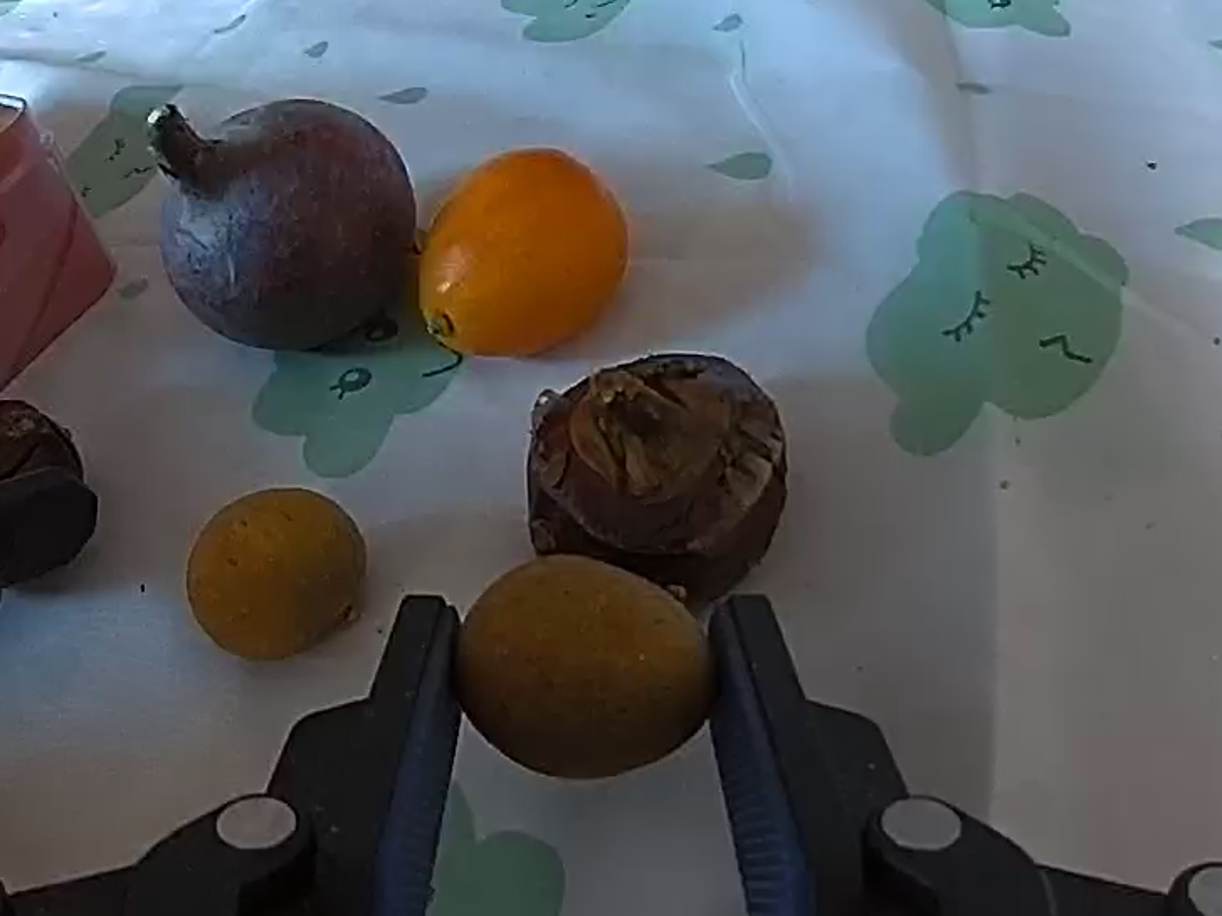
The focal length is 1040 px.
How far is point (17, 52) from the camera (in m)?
0.366
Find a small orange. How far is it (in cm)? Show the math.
Position in the image: (530, 239)
Edges: (421, 252), (626, 252)
Size in pixels = 626 - 421 = 205 px
Physical size ≈ 3.6 cm
Distance = focal length × physical size / size in pixels = 1040 × 3.6 / 205 = 18.3 cm
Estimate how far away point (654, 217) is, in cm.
21.3
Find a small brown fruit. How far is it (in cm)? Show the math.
Position in the image: (585, 671)
Edges: (544, 773), (622, 571)
Size in pixels = √((622 - 544)² + (773 - 571)²) = 217 px
Physical size ≈ 2.4 cm
Distance = focal length × physical size / size in pixels = 1040 × 2.4 / 217 = 11.5 cm
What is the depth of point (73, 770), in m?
0.137
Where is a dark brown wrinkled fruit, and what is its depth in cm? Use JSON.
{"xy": [288, 215], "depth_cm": 17.5}
